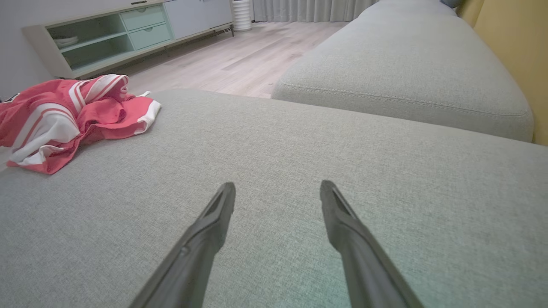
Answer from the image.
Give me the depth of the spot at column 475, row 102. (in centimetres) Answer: It's 38.1 centimetres away.
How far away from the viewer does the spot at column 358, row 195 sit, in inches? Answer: I'd estimate 7.2 inches.
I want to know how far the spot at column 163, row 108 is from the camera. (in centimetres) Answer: That's 38.6 centimetres.
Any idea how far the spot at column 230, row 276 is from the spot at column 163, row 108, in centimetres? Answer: approx 35.2 centimetres
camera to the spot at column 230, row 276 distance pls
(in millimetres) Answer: Depth: 145 millimetres.
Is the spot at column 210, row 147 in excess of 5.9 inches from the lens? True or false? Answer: True.
